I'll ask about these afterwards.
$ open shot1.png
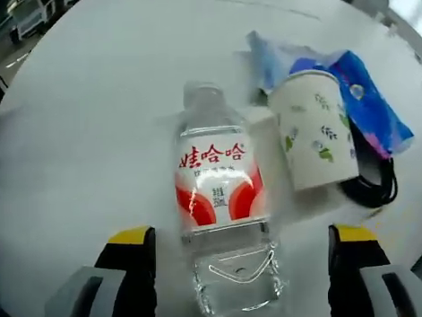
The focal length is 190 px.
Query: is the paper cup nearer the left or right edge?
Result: right
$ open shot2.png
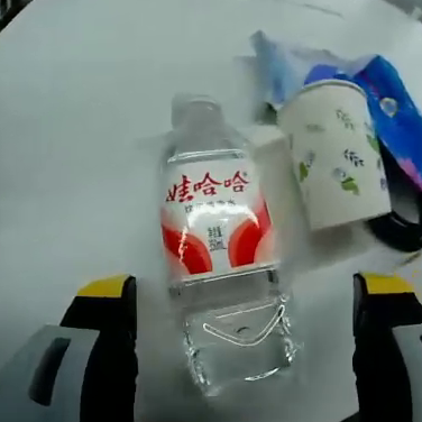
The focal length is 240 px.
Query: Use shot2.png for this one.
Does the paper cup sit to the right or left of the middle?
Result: right
